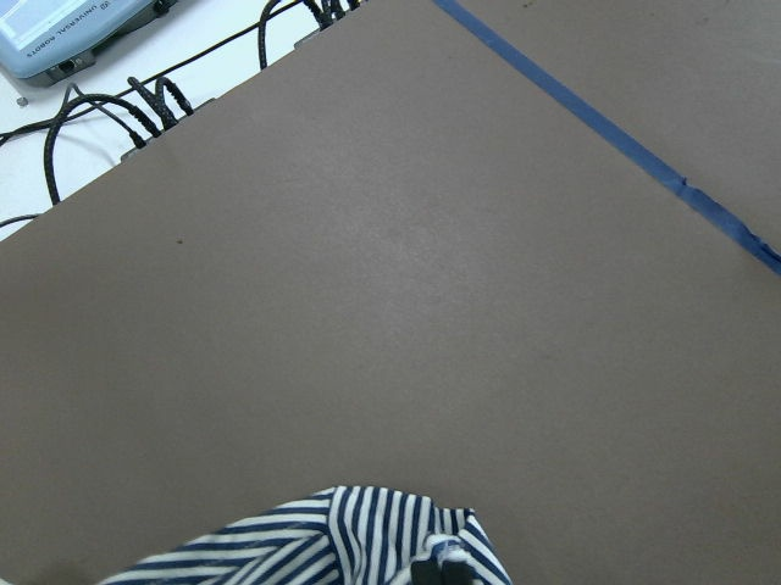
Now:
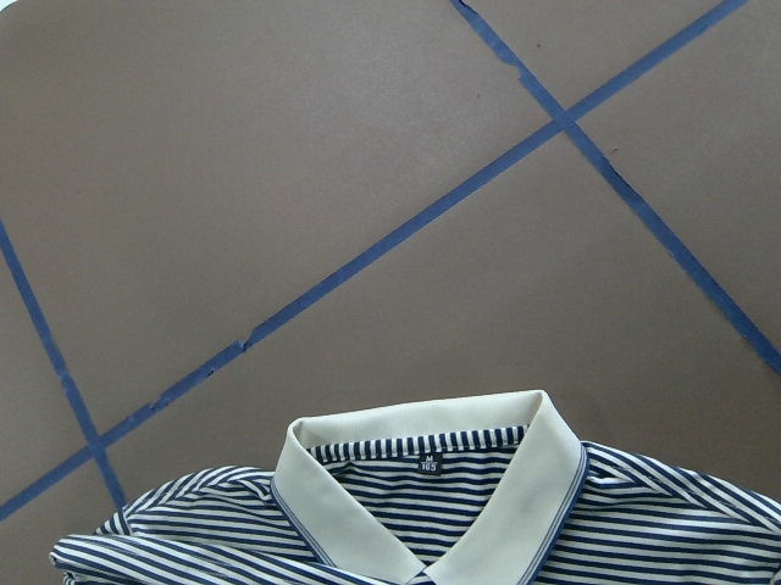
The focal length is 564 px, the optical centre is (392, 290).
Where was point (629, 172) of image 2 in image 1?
out of view
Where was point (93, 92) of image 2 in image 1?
[122, 401]
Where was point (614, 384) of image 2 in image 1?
out of view
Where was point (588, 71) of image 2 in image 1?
out of view
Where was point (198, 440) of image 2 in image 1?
out of view
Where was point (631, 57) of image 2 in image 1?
out of view
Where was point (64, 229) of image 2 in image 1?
out of view
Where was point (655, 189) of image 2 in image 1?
out of view
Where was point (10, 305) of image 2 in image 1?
out of view
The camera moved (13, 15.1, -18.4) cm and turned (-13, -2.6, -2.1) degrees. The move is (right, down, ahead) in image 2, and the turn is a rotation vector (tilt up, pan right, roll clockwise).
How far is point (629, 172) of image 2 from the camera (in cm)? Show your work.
Match in image 1: out of view, so can't triangulate
Depth: about 36.4 cm
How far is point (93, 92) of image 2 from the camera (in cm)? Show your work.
Match in image 1: (122, 401)
Lens distortion: small
Without the rotation = (122, 401) rotated by (13, 2.6, 2.1) degrees = (156, 262)
Disparity in y = 262 - 92 = 170 px
Pixels from centre = 262 - 290 = -28 px
Depth = (focal length * move down - pixels from centre * move ahead) / disparity = (564 * 15.1 - (-28) * (-18.4)) / 170 = (8516.4 - 515.2) / 170 = 8001.2 / 170 = 47.1 cm
